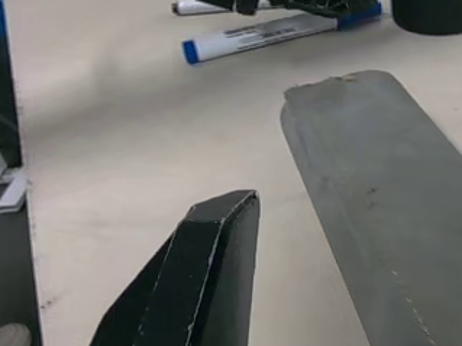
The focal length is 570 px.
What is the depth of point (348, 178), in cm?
19.7
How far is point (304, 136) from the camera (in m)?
0.224
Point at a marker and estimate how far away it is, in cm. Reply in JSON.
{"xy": [261, 35], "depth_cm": 35.1}
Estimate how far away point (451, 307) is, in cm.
14.4
